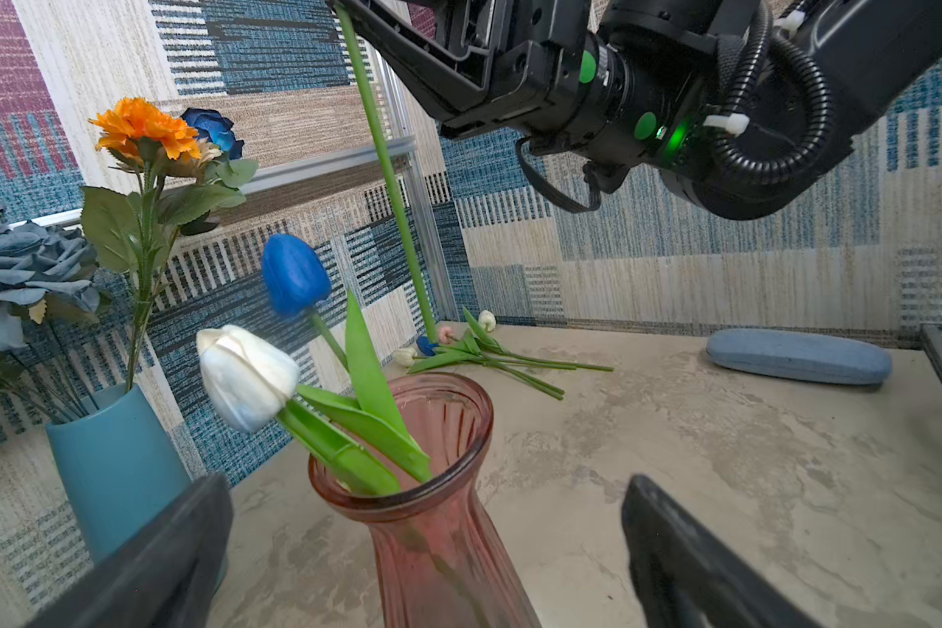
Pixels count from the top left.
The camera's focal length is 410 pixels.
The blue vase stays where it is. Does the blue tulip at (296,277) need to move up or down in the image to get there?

down

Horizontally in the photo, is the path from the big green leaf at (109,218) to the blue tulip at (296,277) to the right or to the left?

right

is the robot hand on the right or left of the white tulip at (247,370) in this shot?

right

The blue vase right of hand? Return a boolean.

false

